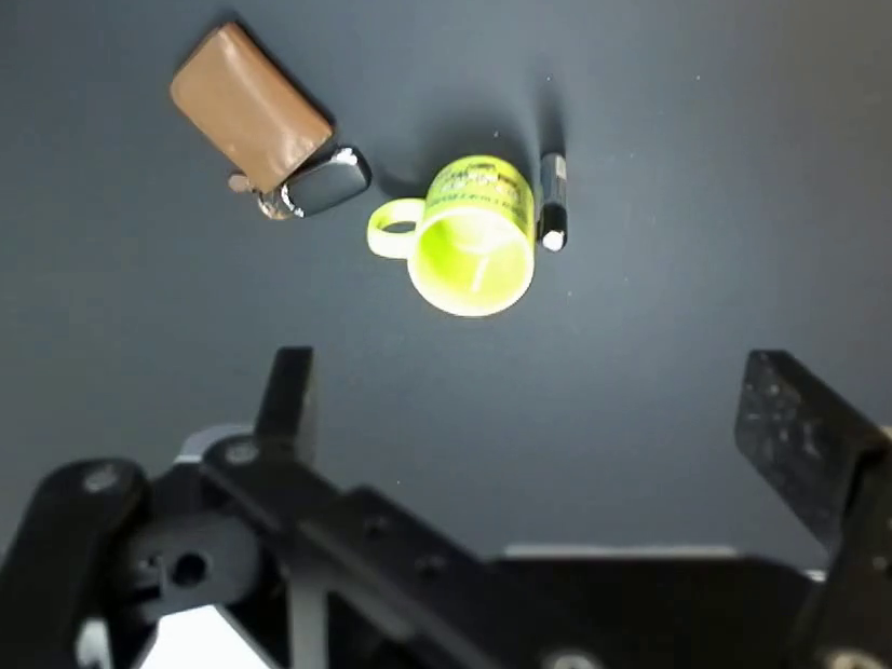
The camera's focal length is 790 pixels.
**Question:** Which word wrongly describes where the brown wallet at (233, 93) is relative to the mug at (463, 249), right or left?
**Answer:** right

**Question:** Suppose the arm on whichever side of the frame is closer handles the brown wallet at (233, 93). Is that the right-side arm?
**Answer:** no

**Question:** Someone meant to say 'the right one' of the marker at (555, 163) and the dark key fob at (329, 179), as the camera sees them, but said 'the left one' by mistake. Which did they intend, the dark key fob at (329, 179) or the marker at (555, 163)?
**Answer:** the marker

**Question:** If a text caption were centered exactly between the marker at (555, 163) and the dark key fob at (329, 179), on which side of the caption would the marker at (555, 163) be: right or left?
**Answer:** right

